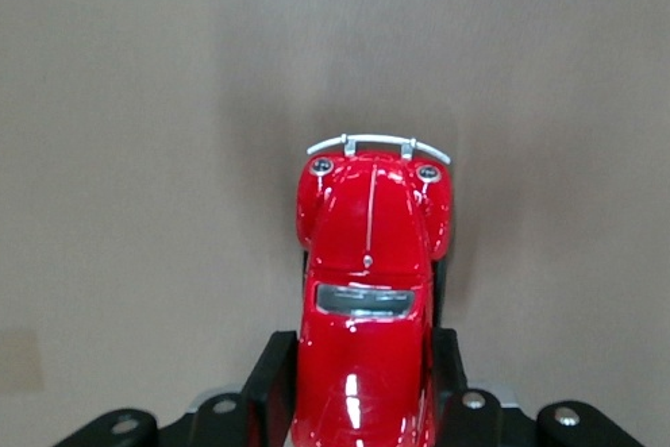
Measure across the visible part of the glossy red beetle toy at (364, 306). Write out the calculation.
Physical size: about 3.4 cm
Edges: (304, 306), (435, 308)
Size in the image = sqrt((435 - 304)^2 + (308 - 306)^2) = 131 px
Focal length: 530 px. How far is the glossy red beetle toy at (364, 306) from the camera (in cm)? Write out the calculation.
Distance from the camera = focal length * physical size / size in the image = 530 * 3.4 / 131 = 13.8 cm
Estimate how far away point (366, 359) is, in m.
0.130
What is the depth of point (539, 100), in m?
0.160
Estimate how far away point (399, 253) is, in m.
0.134
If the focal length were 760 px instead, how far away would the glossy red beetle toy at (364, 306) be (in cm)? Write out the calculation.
Distance from the camera = focal length * physical size / size in the image = 760 * 3.4 / 131 = 19.7 cm
